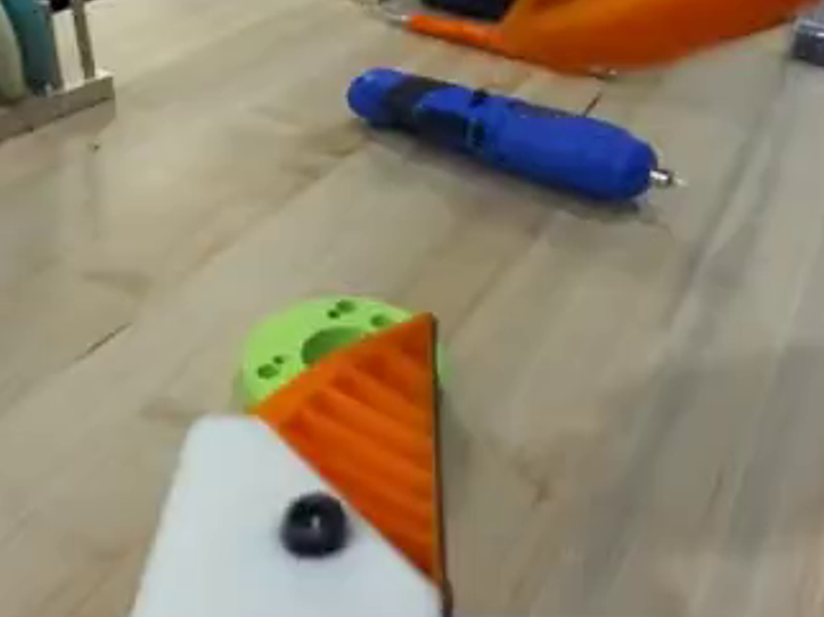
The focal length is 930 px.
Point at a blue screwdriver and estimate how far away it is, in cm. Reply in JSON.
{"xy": [507, 126], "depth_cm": 56.9}
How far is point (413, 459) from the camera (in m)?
0.156
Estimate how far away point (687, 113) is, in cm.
69.4
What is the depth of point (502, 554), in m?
0.354
